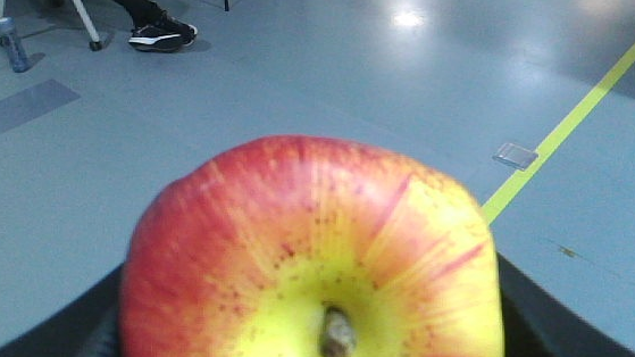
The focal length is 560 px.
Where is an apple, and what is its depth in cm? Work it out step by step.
Location: (309, 280)
Opposite edges: (122, 284), (498, 284)
Span in the image = 498 - 122 = 376 px
True span ≈ 6.1 cm
Distance = focal length * true span / span in the image = 560 * 6.1 / 376 = 9.1 cm
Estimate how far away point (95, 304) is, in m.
0.093
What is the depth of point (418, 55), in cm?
257.6
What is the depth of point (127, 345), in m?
0.088
